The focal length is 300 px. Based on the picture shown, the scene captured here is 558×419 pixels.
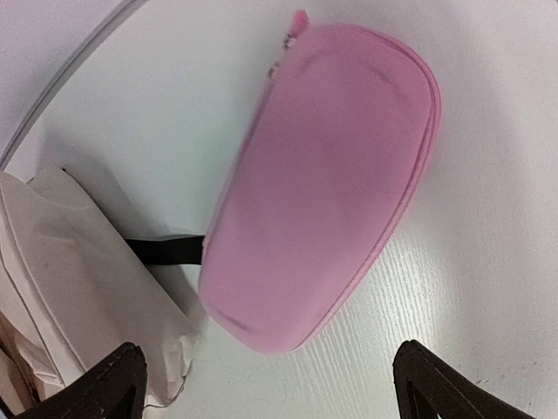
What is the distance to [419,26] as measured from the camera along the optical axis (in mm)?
163

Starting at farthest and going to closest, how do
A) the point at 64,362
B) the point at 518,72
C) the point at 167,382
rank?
the point at 167,382, the point at 64,362, the point at 518,72

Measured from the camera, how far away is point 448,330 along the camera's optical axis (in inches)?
7.27

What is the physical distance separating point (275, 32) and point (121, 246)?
23.1 centimetres

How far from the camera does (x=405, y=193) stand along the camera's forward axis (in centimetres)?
15.3

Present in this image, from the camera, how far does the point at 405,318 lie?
19.7cm

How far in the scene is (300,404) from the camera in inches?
9.54

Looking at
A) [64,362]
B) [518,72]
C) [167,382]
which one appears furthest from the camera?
[167,382]

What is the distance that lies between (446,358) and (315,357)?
10.8cm

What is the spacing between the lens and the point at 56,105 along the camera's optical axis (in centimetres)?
32.6

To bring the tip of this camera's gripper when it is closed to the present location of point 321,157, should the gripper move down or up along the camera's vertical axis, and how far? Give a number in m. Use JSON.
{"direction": "up", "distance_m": 0.081}

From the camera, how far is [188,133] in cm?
24.4

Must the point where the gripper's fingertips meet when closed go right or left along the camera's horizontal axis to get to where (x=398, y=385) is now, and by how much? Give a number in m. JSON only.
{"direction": "right", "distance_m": 0.042}

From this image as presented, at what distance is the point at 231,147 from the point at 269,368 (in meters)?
0.196

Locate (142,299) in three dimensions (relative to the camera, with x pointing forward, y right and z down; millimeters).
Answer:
(235, -112, 77)

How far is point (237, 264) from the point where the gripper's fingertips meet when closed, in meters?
0.107

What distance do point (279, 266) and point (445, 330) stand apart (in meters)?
0.135

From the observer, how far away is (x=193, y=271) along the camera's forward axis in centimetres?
26.2

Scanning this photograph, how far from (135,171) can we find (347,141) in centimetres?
21.0

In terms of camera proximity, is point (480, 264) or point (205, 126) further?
point (205, 126)

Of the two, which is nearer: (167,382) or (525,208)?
(525,208)

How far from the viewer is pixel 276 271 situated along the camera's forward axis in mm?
188

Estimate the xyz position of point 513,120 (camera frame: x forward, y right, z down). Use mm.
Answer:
(149, 160, -60)

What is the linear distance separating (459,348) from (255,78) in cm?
26.0

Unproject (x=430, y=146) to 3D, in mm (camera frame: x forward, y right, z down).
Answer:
(146, 86, -35)

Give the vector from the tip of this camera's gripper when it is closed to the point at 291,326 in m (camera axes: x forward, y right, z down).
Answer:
(0.098, 0.010, 0.027)

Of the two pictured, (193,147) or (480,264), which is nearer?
(480,264)
